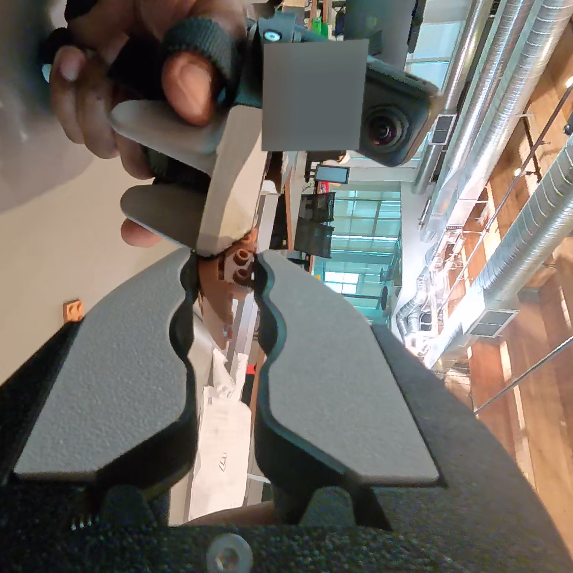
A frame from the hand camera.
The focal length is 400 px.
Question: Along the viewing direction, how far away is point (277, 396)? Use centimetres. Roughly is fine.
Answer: 8 cm.

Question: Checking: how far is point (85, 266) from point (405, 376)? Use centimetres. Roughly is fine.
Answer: 22 cm.

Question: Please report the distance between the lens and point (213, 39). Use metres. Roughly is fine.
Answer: 0.14 m.

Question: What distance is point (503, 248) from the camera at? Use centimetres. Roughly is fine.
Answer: 427 cm.

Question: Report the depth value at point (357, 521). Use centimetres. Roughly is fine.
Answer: 7 cm.

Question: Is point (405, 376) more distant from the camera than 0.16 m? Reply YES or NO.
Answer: NO.

